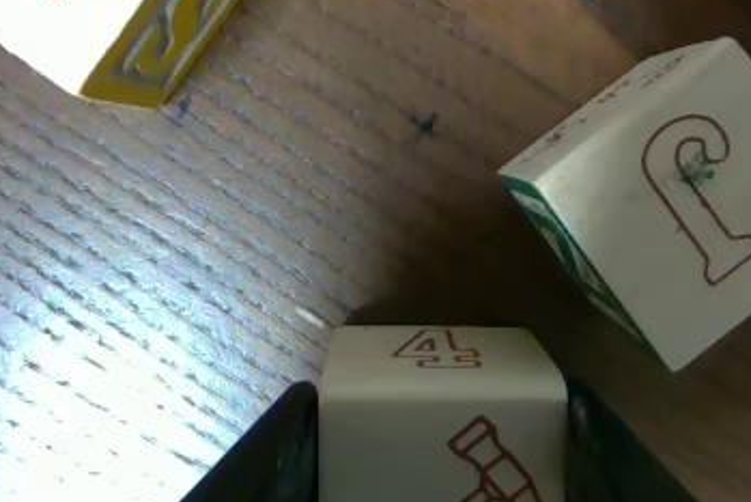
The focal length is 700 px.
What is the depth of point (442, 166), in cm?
11.1
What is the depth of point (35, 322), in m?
0.110
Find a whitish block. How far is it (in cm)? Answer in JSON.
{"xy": [440, 395], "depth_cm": 8.3}
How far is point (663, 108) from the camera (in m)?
0.082
